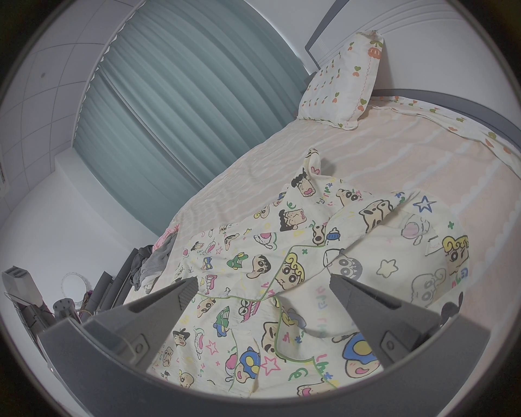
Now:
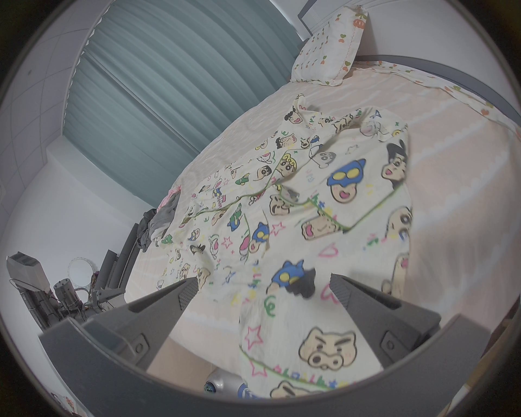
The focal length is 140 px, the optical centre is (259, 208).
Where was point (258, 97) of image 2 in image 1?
[263, 132]
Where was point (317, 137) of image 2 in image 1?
[337, 232]
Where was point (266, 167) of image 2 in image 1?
[264, 259]
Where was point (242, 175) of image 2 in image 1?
[236, 253]
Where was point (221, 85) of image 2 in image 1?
[227, 120]
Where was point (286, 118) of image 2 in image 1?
[293, 183]
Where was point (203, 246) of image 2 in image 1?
[187, 333]
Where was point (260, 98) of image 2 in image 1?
[265, 134]
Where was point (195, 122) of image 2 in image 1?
[200, 155]
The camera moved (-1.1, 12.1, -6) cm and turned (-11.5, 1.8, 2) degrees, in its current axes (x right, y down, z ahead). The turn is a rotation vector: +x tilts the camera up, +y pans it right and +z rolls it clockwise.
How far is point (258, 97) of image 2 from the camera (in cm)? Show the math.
Same point in image 1: (263, 132)
Lens distortion: too large to triangulate
Depth by eye ≈ 120.0 cm
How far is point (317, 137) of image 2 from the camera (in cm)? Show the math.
Same point in image 1: (337, 232)
Lens distortion: too large to triangulate
Depth by eye ≈ 22.5 cm
